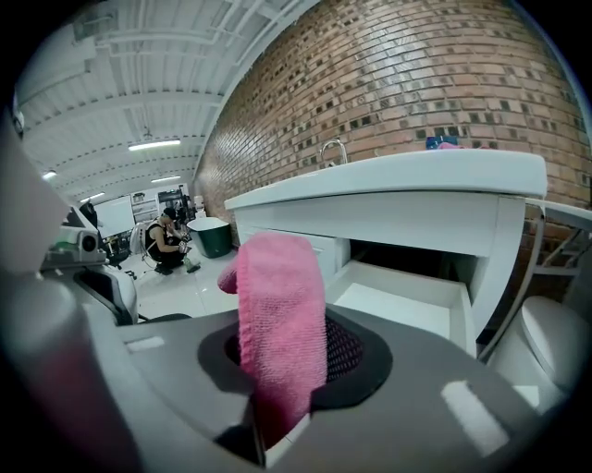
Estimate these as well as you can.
Relative to the camera, the surface at 196,205 sits at a depth of 3.502 m.
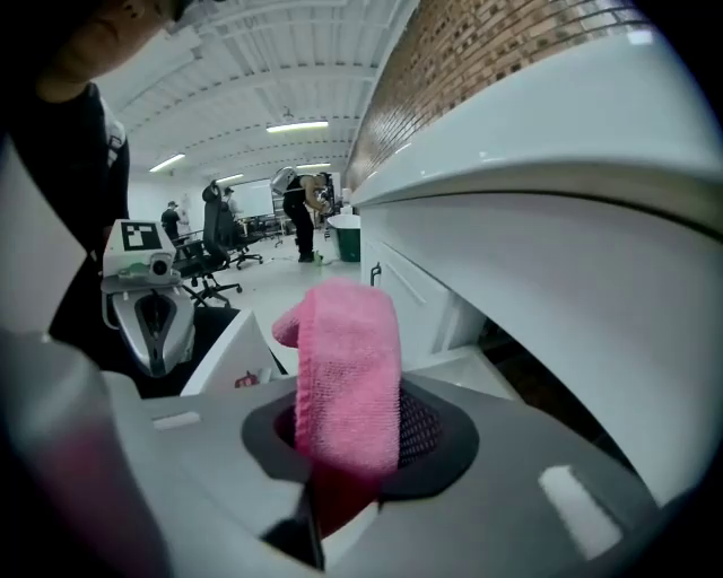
Relative to the camera, the surface at 319,314 sits at a depth of 0.086 m.
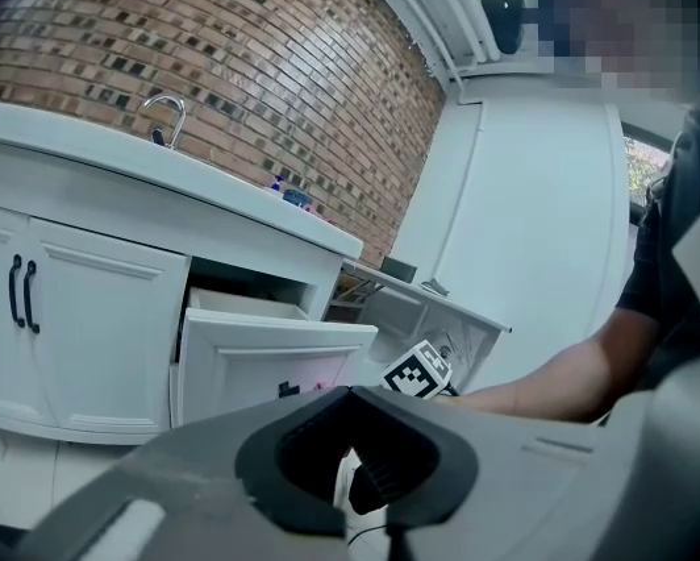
Relative to the camera, the surface at 167,354 sits at a depth of 0.279 m.
